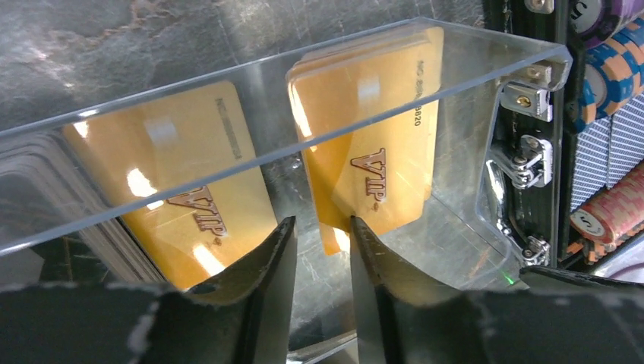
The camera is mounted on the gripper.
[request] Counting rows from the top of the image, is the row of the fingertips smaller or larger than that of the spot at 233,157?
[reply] The row number is larger for the fingertips.
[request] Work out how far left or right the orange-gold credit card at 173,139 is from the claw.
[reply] Something like 0.05 meters left.
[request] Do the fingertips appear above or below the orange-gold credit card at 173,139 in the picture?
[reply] The fingertips appear below the orange-gold credit card at 173,139 in the picture.
